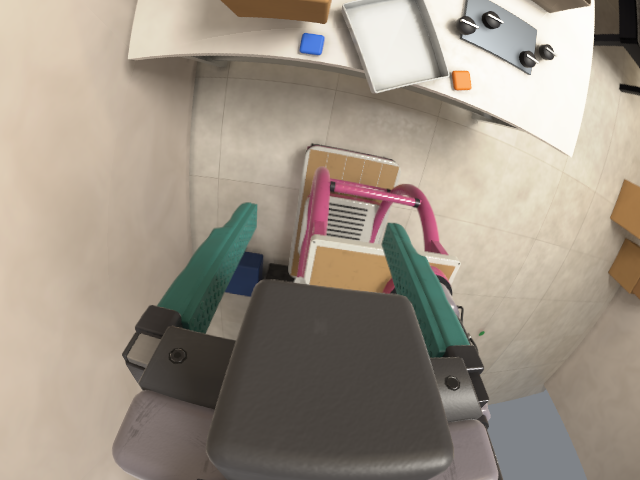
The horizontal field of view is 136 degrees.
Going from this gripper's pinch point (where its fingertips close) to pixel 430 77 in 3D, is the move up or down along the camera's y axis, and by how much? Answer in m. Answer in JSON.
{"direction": "up", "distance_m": 0.441}

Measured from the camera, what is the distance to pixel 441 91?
0.635m

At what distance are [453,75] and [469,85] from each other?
5.7 cm

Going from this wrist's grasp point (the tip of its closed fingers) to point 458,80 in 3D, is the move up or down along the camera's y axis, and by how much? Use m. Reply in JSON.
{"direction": "up", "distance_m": 0.439}

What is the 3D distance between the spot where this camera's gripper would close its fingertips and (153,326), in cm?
11.9

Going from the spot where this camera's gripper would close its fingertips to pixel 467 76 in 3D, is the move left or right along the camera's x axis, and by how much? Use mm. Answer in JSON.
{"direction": "right", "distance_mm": 418}

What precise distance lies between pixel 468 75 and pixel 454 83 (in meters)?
0.054

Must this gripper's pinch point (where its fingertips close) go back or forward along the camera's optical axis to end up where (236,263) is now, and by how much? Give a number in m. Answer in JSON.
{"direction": "back", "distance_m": 0.038}

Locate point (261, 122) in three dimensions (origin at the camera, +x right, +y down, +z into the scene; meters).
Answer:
(-0.321, -0.646, 1.368)

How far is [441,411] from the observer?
0.096 ft

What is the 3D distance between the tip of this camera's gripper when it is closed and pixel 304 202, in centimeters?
124.5

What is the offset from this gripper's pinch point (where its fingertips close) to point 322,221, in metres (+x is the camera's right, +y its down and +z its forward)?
(0.006, -0.039, 0.538)

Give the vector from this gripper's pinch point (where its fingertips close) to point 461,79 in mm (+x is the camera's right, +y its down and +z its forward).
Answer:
(398, -443, 429)

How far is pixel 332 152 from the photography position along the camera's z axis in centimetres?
127.2

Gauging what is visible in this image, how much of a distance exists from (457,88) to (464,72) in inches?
2.23

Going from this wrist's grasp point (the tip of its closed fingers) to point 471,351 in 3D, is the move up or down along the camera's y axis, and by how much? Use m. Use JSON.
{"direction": "down", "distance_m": 0.047}

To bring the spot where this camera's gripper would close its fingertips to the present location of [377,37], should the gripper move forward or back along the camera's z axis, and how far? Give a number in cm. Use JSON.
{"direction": "forward", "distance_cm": 39.9}

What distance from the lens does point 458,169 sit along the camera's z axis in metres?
1.482

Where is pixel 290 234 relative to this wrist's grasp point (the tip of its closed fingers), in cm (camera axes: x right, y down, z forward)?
(-18.7, -2.5, 153.5)

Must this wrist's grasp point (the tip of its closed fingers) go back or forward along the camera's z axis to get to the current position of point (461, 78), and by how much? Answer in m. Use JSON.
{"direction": "forward", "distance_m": 0.427}
